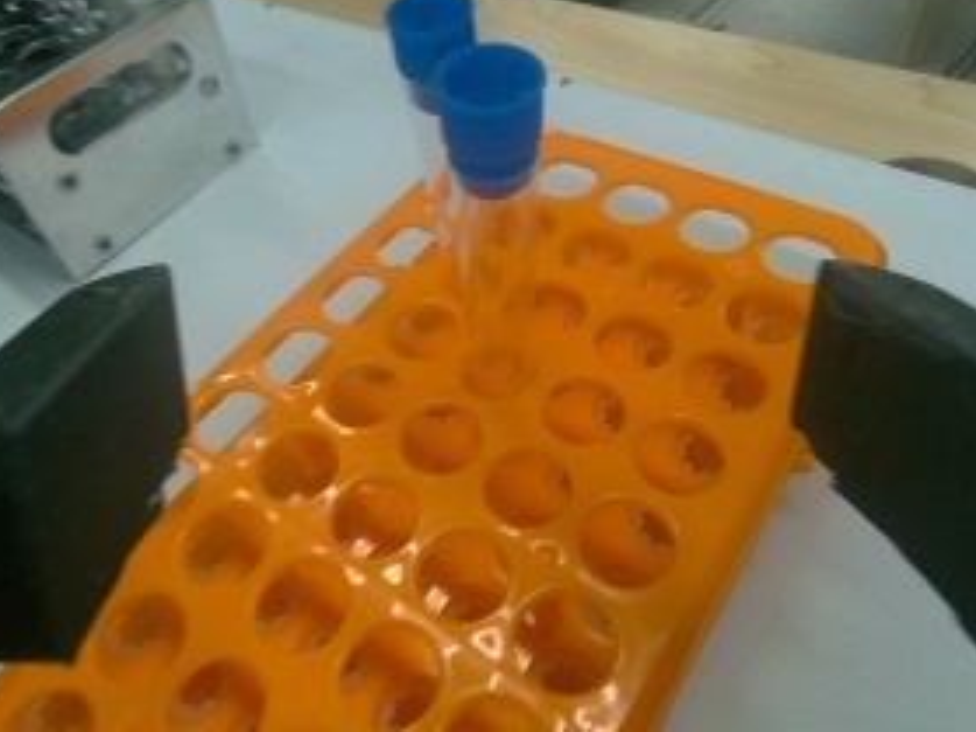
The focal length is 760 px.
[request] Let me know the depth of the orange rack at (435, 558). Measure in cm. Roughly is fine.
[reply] Approx. 15 centimetres.
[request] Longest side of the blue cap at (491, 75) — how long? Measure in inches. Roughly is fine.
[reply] Approx. 1 inch.
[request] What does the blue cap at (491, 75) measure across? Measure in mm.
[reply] Approx. 14 millimetres.
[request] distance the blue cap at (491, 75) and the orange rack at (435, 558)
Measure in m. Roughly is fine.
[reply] Approx. 0.09 metres.
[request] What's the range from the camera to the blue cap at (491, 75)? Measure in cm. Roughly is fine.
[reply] Approx. 11 centimetres.
